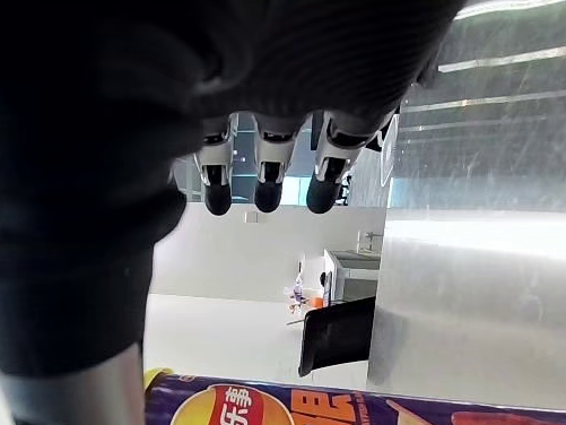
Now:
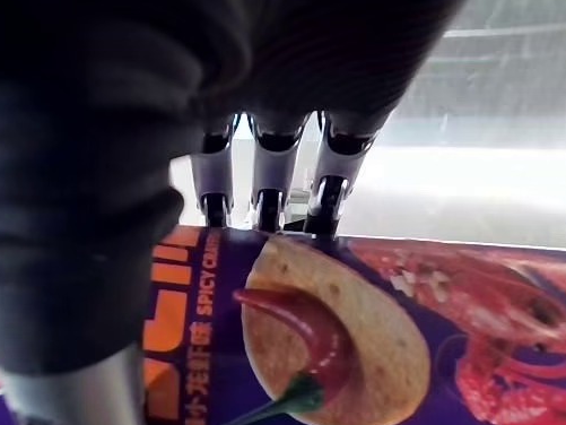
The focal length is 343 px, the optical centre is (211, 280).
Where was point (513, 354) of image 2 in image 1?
moved
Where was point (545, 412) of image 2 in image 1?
out of view
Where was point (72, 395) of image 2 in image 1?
on the gripper
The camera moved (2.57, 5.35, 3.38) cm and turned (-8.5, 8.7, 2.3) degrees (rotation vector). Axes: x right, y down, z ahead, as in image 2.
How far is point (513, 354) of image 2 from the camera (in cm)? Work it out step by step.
In image 1: it moved, so can't triangulate
Depth by eye ≈ 9.1 cm
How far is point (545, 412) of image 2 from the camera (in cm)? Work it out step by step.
In image 1: out of view, so can't triangulate
Depth by eye ≈ 8.8 cm
